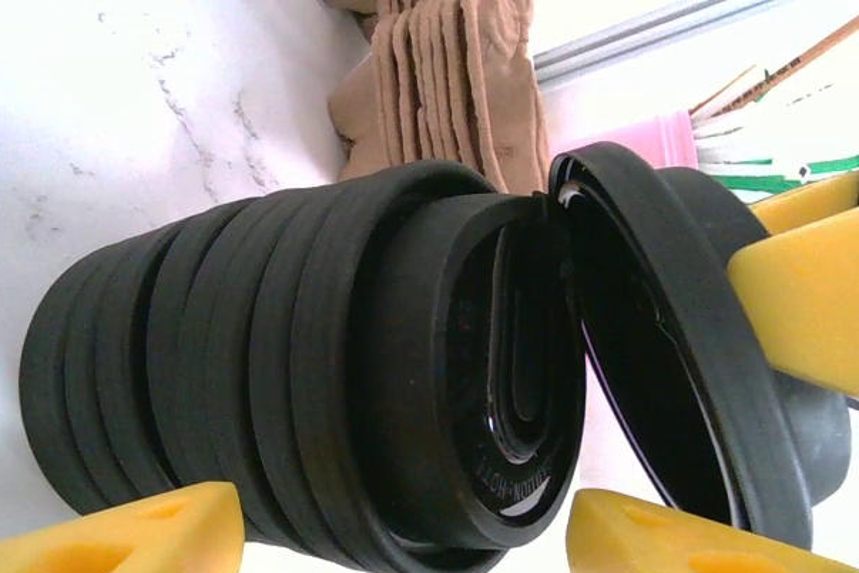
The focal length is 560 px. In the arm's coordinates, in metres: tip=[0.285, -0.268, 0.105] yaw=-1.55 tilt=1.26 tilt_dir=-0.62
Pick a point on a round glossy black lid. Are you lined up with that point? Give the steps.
Round glossy black lid: pixel (740, 452)
Spot straight below the gripper: (406, 513)
Gap right in the image: about 0.000 m
Gap up in the image: about 0.008 m
Image right, in the arm's axes = (cos(yaw), sin(yaw)) = (cos(-1.55), sin(-1.55)) = (0.021, -1.000)
Image up, in the arm's axes = (-sin(yaw), cos(yaw)) = (1.000, 0.021)
Move = gap right * image right + gap up * image up = 0.000 * (0.021, -1.000) + 0.008 * (1.000, 0.021) = (0.008, 0.000) m
New position = tip + move = (0.285, -0.268) + (0.008, 0.000) = (0.293, -0.268) m
Length of the move = sqrt(0.008^2 + 0.000^2) = 0.008 m
Lined up (within 0.02 m)? 0.008 < 0.02, so yes
